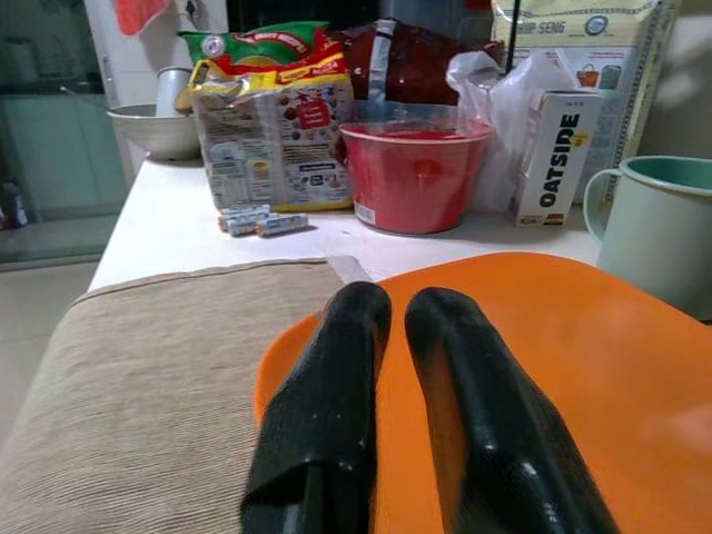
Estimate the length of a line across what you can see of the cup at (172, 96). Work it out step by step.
Physical size ≈ 6.3 cm
Edge pixels: (171, 116), (175, 67)
Size in the image = √((175 − 171)² + (116 − 67)²) = 49 px
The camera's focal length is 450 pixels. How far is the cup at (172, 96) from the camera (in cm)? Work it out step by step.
Depth = focal length × physical size / size in the image = 450 × 6.3 / 49 = 57.9 cm
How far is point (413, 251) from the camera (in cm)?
36.5
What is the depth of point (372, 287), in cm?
9.9
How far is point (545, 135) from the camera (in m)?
0.364
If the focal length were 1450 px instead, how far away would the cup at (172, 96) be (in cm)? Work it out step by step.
Depth = focal length × physical size / size in the image = 1450 × 6.3 / 49 = 186.4 cm
